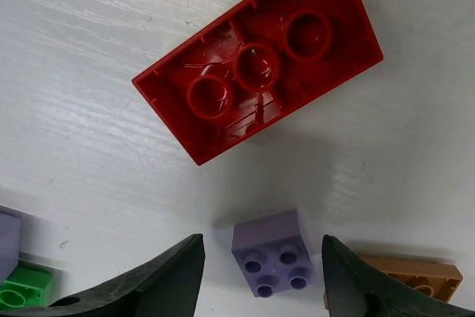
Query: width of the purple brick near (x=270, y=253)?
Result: 2.9 cm
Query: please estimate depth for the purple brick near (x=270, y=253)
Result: 14.2 cm
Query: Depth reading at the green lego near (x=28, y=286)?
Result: 16.0 cm
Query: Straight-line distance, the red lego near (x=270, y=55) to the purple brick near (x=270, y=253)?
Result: 8.1 cm
